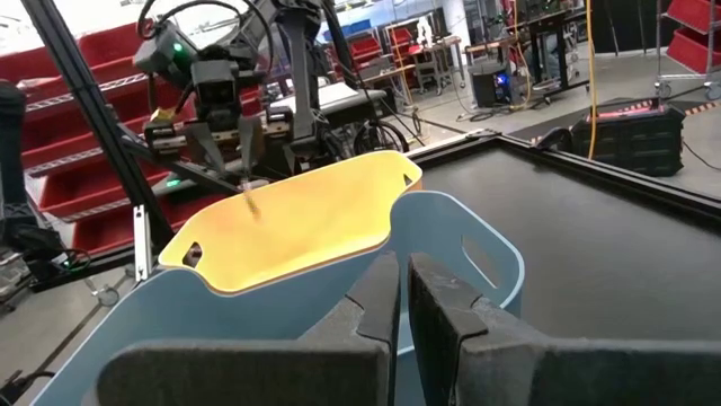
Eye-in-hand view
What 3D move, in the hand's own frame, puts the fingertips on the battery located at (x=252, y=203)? 17.1 cm to the left; 12.5 cm down; 38.9 cm forward
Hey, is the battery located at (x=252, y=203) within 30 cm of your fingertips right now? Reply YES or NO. NO
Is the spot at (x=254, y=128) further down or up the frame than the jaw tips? up
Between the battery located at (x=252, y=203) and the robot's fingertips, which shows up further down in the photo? the robot's fingertips
